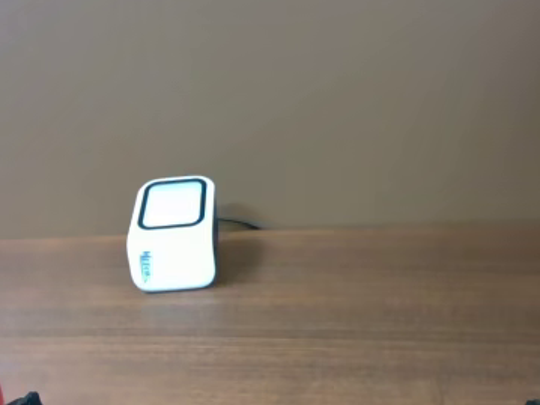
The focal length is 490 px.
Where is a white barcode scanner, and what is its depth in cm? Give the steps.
Position in the image: (170, 243)
Edges: (128, 234), (215, 234)
Size in pixels = 215 - 128 = 87 px
Actual size ≈ 9.2 cm
Depth = focal length · actual size / size in pixels = 490 · 9.2 / 87 = 51.8 cm
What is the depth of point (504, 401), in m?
0.34
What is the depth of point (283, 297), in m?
0.49
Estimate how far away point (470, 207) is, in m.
0.60
